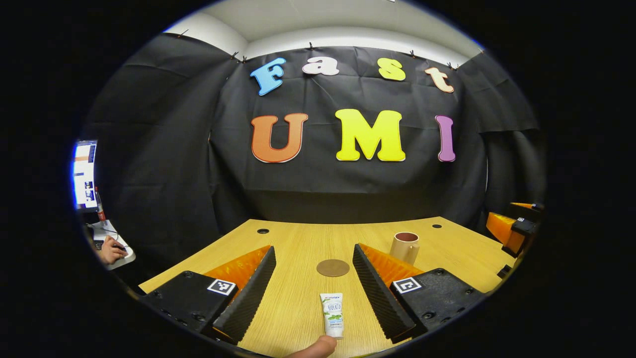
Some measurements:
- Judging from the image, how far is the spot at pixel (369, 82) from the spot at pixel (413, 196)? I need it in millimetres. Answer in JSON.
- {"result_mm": 749}
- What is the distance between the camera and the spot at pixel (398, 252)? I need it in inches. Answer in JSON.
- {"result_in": 13.6}
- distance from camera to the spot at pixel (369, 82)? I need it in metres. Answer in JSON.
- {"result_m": 0.697}
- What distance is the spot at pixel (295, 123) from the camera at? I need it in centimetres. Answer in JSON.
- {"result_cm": 73.5}
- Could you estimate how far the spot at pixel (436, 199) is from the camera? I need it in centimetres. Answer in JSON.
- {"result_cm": 68.6}
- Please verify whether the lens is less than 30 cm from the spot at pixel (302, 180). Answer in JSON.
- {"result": false}
